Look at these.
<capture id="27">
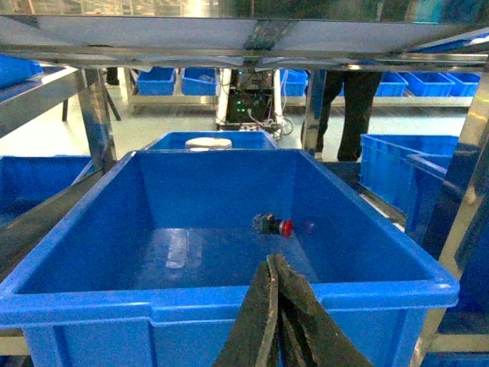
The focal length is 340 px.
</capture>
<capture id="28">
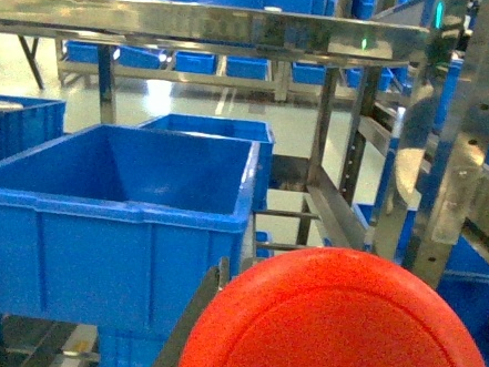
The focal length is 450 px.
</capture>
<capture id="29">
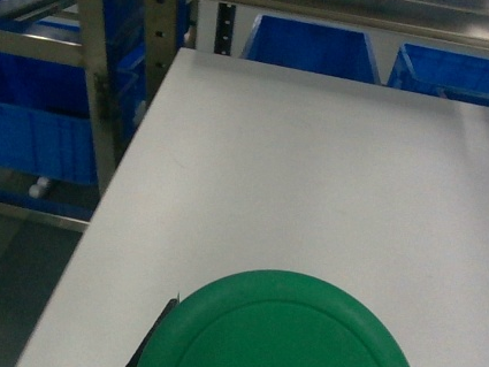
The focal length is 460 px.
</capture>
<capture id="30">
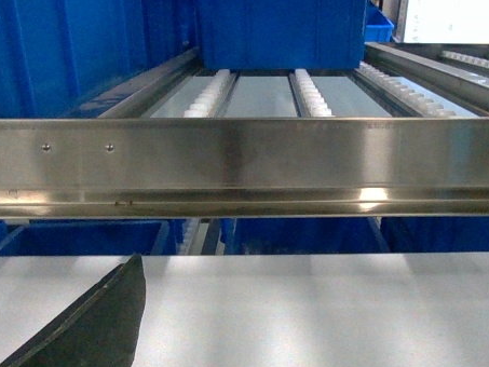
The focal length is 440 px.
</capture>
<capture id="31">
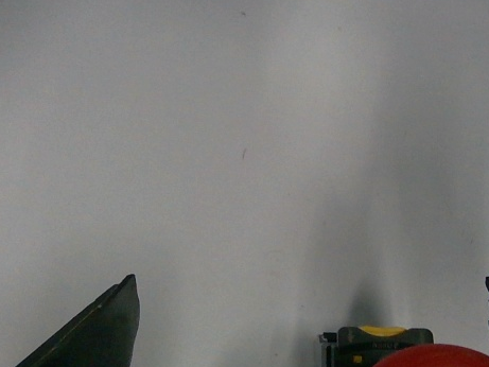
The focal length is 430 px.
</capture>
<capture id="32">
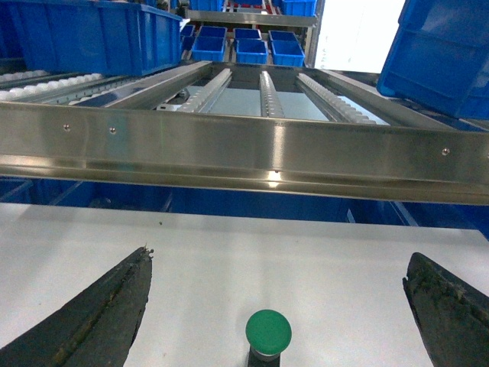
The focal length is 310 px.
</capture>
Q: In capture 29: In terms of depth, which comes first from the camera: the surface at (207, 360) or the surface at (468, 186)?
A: surface at (207, 360)
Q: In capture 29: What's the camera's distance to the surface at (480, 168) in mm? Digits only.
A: 489
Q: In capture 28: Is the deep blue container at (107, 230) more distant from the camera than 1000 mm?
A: No
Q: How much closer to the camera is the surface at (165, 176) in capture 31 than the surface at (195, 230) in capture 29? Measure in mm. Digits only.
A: 224
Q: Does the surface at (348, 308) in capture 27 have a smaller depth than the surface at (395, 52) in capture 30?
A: Yes
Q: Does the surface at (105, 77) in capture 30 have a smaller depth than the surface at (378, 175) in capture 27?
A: Yes
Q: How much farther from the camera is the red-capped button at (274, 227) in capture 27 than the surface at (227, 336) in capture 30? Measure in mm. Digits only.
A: 300
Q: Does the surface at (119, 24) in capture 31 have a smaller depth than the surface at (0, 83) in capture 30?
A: Yes
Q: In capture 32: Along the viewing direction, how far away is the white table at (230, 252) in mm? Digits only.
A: 419
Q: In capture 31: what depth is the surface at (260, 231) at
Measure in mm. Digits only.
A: 138
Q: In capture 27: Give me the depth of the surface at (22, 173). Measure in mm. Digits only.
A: 1216
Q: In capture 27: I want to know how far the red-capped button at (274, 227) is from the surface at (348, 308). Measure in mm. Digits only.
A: 453
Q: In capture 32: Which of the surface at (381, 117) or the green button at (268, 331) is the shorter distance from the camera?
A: green button at (268, 331)
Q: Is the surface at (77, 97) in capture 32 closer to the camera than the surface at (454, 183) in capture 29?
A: No
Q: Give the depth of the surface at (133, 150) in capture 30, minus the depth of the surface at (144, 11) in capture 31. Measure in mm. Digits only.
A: 219
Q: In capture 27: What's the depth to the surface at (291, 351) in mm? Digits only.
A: 78
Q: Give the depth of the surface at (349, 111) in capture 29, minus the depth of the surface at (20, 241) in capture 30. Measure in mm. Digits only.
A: -507
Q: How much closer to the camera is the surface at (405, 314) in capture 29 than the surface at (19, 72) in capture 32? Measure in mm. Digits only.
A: 406
